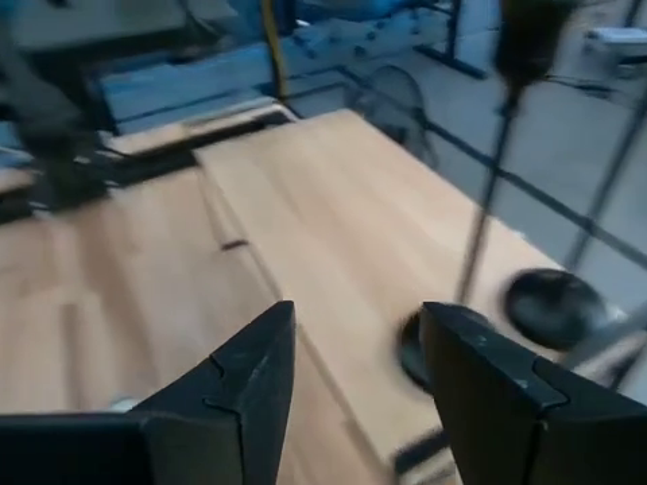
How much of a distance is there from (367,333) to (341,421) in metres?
0.153

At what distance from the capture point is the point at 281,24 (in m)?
3.599

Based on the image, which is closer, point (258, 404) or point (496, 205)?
point (258, 404)

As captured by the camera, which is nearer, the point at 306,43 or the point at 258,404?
the point at 258,404

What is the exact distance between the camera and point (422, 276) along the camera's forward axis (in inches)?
13.25

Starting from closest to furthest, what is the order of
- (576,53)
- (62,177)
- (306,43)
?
(62,177) → (576,53) → (306,43)

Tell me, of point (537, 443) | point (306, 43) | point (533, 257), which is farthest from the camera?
point (306, 43)

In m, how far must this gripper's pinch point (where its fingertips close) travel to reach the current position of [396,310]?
0.210

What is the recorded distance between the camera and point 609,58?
3.203 m

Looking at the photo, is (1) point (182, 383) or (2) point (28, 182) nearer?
(1) point (182, 383)

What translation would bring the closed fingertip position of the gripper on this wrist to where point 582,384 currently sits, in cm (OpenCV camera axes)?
(2.8, 0.2, -4.4)

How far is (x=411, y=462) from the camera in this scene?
0.664ft

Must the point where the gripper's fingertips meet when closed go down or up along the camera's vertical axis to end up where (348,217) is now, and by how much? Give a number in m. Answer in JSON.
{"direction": "up", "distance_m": 0.041}

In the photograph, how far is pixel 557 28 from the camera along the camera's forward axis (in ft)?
0.491

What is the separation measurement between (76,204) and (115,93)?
9.838ft

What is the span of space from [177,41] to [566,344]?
38.62 inches

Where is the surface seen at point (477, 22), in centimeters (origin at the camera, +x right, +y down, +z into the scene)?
(135.6, -193.5, 382.4)

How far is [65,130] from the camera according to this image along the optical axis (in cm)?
62.5

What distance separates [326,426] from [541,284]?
230 mm

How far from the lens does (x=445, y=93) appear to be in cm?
292.6

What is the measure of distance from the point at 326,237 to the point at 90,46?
824 millimetres

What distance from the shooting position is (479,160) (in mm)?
2281

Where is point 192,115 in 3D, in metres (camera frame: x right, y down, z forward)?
(-0.872, -0.845, 2.904)

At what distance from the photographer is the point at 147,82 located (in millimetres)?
3370

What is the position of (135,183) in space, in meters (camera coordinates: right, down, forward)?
(-0.313, -0.098, 0.728)

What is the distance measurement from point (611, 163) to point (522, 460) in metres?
2.630

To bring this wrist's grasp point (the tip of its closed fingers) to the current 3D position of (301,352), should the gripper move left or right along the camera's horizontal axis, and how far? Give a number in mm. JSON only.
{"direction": "left", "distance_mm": 34}
